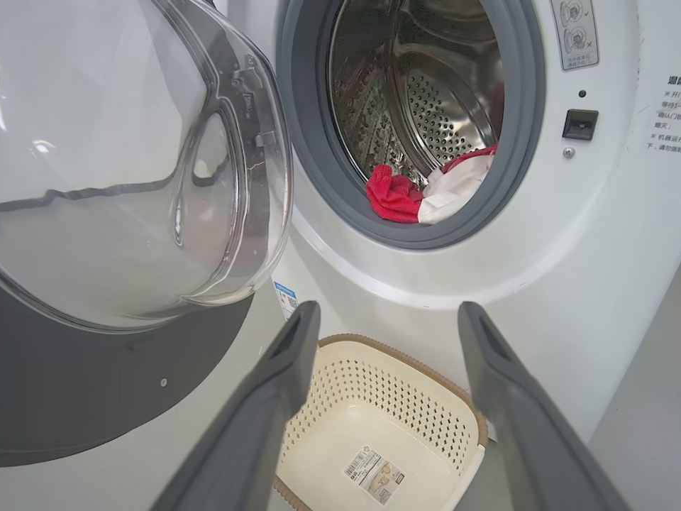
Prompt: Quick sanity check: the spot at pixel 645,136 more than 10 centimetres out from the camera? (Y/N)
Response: Y

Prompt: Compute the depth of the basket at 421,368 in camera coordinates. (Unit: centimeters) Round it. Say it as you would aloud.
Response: fifty centimetres

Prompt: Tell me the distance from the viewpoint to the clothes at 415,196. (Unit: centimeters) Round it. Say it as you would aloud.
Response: fifty-three centimetres

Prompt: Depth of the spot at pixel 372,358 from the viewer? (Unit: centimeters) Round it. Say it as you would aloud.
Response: fifty-seven centimetres

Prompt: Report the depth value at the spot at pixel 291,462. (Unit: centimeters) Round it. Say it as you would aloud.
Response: fifty-six centimetres

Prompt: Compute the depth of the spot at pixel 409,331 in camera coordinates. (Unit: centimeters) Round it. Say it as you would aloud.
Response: fifty-two centimetres

